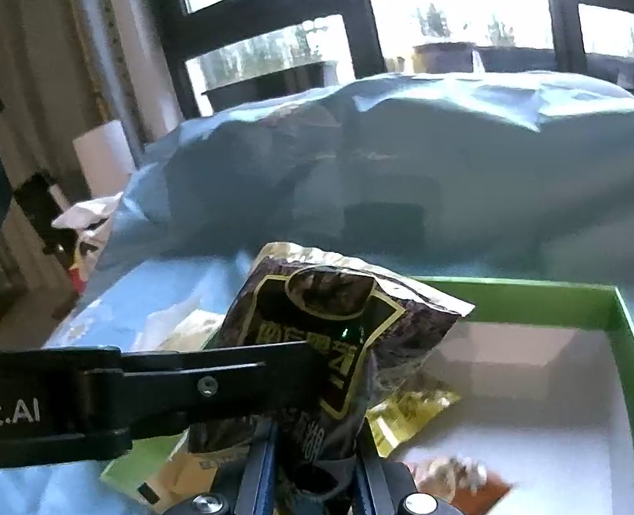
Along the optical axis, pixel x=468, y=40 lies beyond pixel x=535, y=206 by 59.3 centimetres.
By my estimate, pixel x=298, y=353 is 10.1 centimetres from the camera.
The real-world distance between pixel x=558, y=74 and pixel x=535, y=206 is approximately 25.0 centimetres.
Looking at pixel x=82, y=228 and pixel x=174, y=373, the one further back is pixel x=82, y=228.
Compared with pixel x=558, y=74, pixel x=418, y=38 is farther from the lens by 56.1 centimetres.
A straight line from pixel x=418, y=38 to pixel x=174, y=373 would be 119.5 centimetres long.
